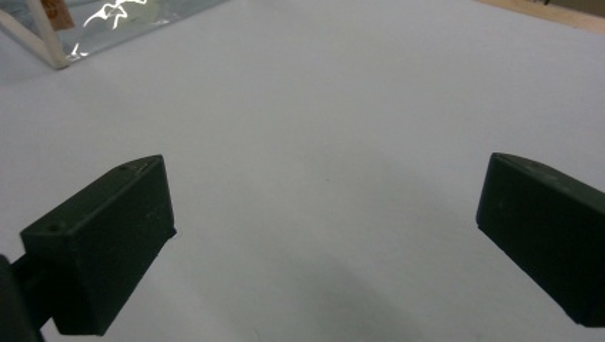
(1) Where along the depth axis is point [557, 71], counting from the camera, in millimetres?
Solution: 249 millimetres.
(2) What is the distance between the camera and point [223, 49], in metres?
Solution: 0.279 metres.
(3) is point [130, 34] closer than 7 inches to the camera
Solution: Nope.
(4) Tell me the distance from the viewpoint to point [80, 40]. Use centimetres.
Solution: 28.8 centimetres.
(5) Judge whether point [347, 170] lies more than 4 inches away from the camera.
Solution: Yep.
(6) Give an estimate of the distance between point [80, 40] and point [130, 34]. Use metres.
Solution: 0.044 metres.
